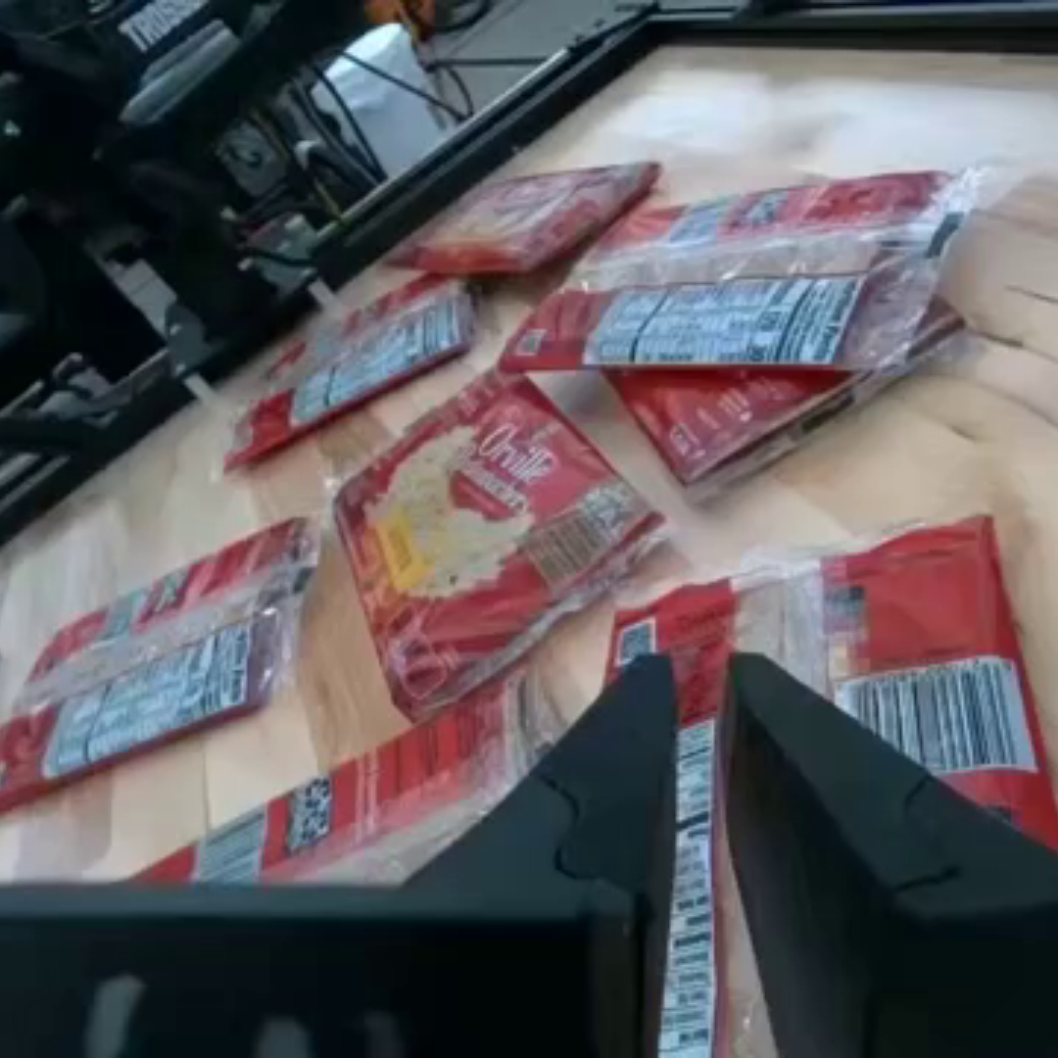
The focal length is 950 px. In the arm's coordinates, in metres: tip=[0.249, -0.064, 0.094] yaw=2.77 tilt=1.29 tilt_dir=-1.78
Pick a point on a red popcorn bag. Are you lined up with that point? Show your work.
Red popcorn bag: pixel (492, 515)
Going straight down, the gripper lands at: (955, 1033)
Error right in the image ≈ -0.109 m
Error up in the image ≈ 0.195 m
Image right, in the arm's axes = (cos(yaw), sin(yaw)) = (cos(2.77), sin(2.77)) = (-0.932, 0.363)
Image up, in the arm's axes = (-sin(yaw), cos(yaw)) = (-0.363, -0.932)
Move = error right * image right + error up * image up = -0.109 * (-0.932, 0.363) + 0.195 * (-0.363, -0.932) = (0.031, -0.221) m
Goal = tip + move = (0.249, -0.064) + (0.031, -0.221) = (0.280, -0.285) m
Length of the move = sqrt(0.031^2 + (-0.221)^2) = 0.223 m
Lined up (within 0.02 m)? 0.223 >= 0.02, so no
